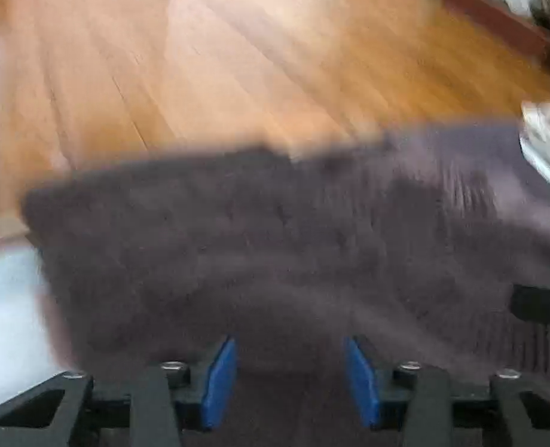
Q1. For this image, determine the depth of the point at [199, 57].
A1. 49.2 cm from the camera.

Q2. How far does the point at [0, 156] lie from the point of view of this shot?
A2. Roughly 32.3 cm from the viewpoint.

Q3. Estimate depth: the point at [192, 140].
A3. Around 37.9 cm.

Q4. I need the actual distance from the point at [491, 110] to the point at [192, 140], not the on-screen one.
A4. About 44.9 cm.

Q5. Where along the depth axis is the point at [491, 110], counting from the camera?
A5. Estimated at 58.7 cm.

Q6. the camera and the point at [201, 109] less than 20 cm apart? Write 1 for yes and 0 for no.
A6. 0

